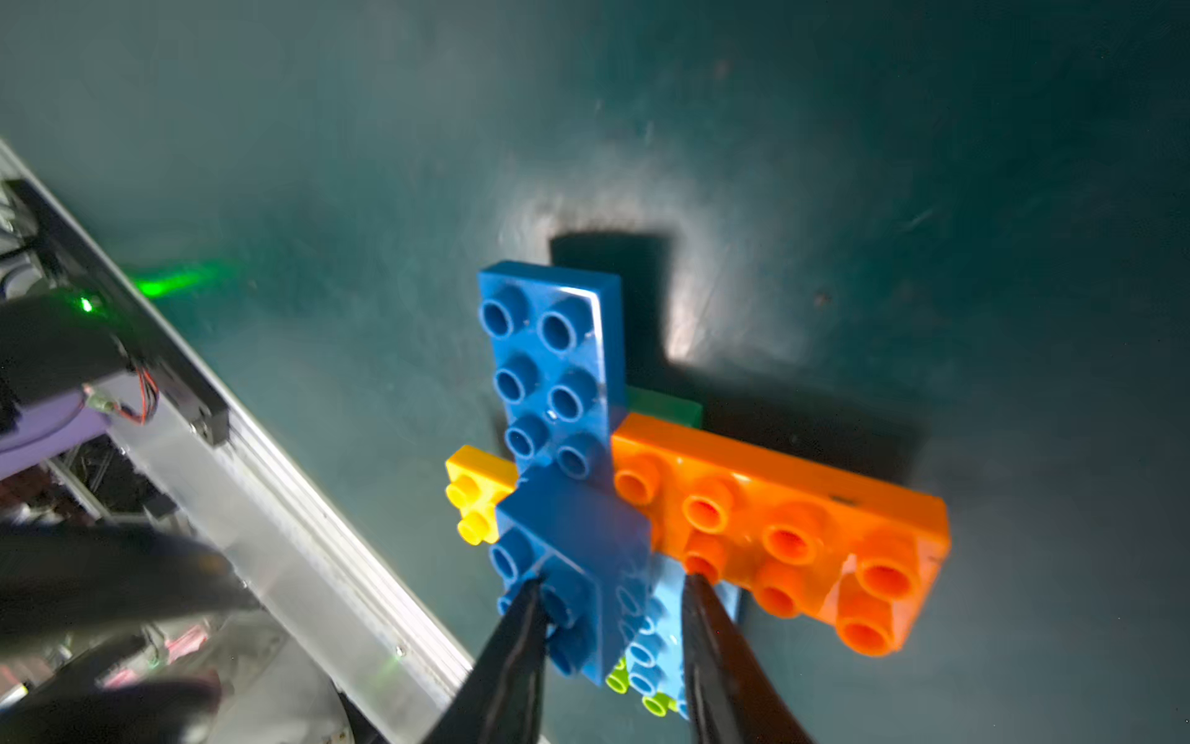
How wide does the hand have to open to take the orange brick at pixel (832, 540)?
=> 2.8 centimeters
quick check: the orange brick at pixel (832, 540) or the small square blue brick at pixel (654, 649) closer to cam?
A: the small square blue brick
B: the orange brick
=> B
